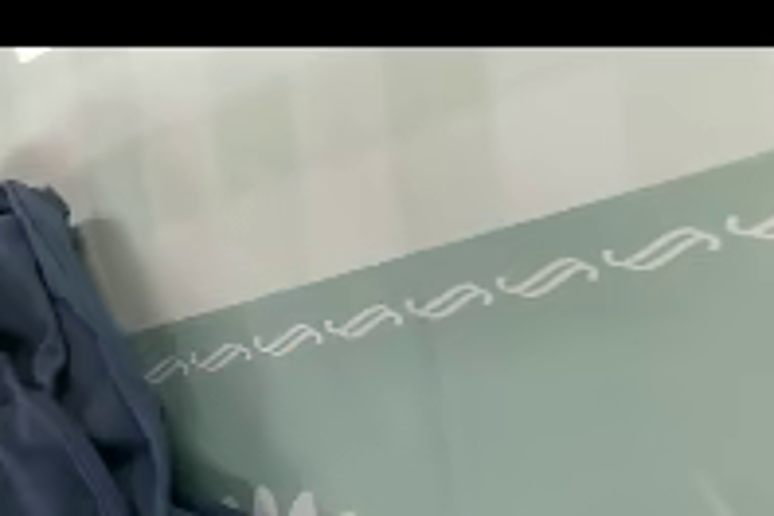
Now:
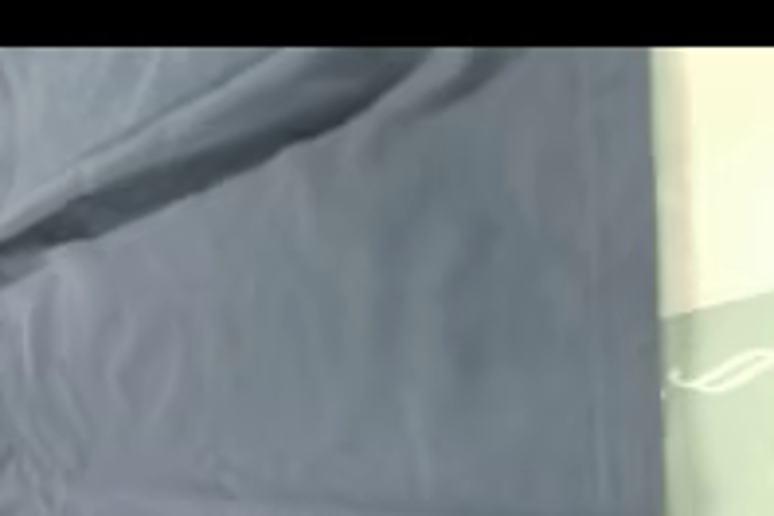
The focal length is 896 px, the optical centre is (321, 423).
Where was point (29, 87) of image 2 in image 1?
out of view
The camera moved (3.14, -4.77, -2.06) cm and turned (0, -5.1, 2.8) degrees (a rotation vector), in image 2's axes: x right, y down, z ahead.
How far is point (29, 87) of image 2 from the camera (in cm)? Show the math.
In image 1: out of view, so can't triangulate
Depth by eye ≈ 45.6 cm
